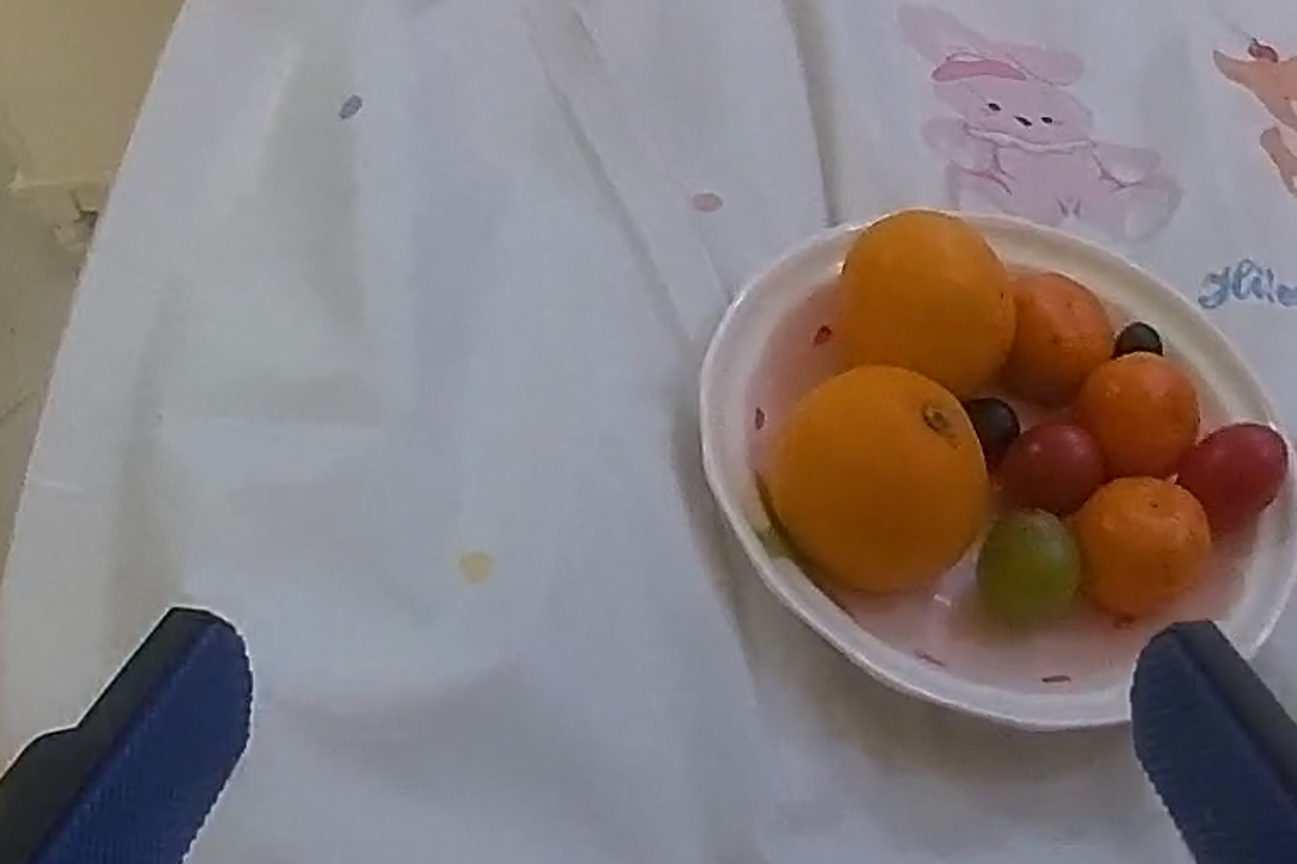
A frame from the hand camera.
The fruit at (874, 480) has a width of 5.8 centimeters.
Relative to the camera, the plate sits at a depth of 26.8 centimeters.
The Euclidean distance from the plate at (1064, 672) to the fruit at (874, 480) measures 8.2 centimeters.
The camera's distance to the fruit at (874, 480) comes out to 26.3 centimeters.
